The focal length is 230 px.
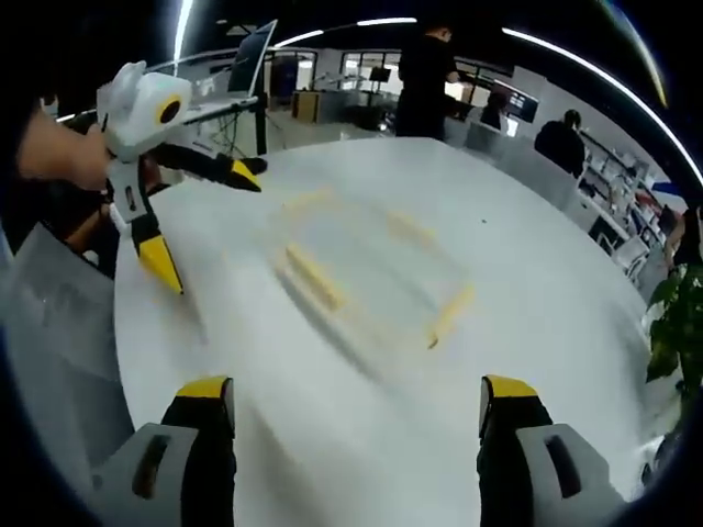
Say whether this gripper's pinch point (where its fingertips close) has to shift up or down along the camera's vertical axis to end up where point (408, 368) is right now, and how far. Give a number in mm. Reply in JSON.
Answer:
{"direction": "down", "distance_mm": 31}

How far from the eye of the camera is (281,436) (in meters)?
0.137

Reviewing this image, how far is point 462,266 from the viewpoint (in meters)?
0.296

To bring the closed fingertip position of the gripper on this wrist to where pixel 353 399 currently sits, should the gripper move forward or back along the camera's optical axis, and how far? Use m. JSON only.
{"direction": "forward", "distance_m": 0.039}

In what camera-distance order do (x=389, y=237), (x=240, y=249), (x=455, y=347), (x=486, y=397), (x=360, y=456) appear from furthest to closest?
(x=389, y=237), (x=240, y=249), (x=455, y=347), (x=360, y=456), (x=486, y=397)

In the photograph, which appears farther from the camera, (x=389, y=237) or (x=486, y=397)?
(x=389, y=237)

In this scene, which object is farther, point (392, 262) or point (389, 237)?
point (389, 237)

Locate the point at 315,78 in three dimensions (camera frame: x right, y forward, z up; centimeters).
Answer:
(-84.4, 380.0, 426.6)

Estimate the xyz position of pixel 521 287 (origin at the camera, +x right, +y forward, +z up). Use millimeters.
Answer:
(250, 283, -24)

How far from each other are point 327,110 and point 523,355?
492.4cm

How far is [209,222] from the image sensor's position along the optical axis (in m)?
0.301

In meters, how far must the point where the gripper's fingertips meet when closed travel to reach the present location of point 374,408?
0.065

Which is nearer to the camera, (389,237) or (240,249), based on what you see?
(240,249)

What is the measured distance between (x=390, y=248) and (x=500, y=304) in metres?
0.164

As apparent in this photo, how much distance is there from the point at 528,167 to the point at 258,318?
1.328 m

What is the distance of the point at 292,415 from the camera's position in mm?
151

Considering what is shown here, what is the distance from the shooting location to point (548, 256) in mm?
363

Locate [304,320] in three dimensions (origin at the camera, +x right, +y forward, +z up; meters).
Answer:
(-0.046, 0.213, -0.047)

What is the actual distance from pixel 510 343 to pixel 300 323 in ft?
0.760

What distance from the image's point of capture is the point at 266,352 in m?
0.184

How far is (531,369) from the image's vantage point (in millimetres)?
190

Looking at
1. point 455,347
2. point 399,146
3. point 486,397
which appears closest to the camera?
point 486,397

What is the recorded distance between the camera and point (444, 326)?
8.86 inches

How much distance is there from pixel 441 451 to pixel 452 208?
16.07 inches

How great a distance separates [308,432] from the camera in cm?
14.3

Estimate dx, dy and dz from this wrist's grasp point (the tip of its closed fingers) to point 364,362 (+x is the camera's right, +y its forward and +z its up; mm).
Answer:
(-2, 63, -24)

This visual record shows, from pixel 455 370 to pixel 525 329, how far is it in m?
0.129
